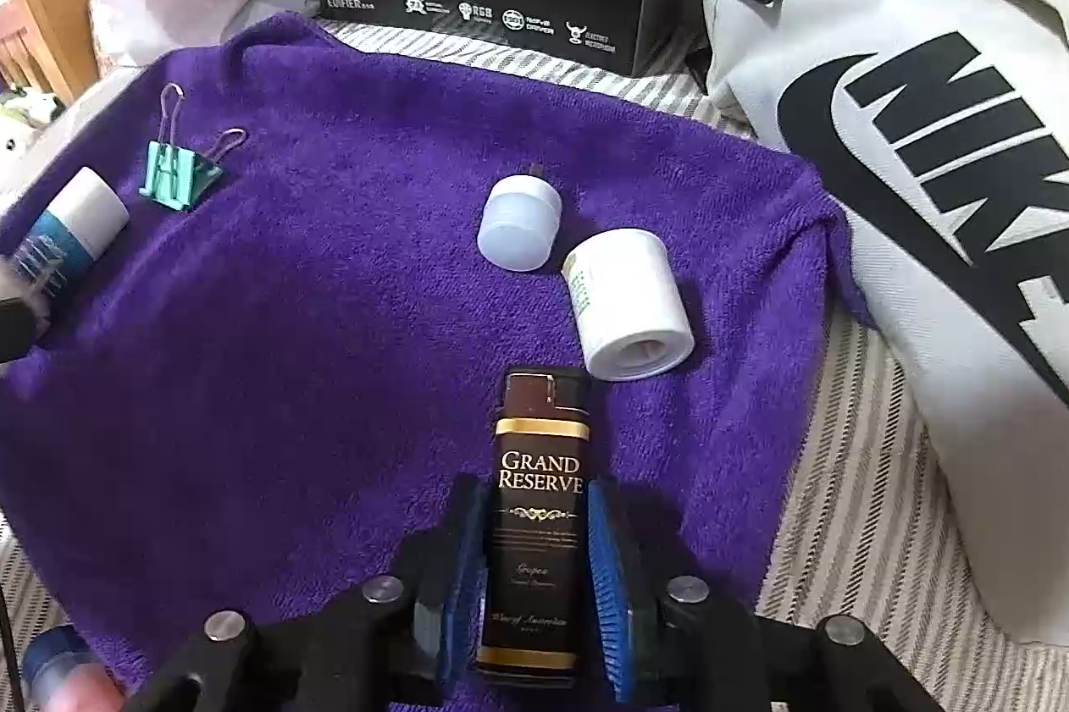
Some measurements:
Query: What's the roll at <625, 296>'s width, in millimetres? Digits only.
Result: 26
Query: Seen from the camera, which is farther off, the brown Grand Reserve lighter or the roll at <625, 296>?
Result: roll
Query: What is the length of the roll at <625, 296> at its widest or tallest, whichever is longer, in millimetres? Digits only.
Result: 40
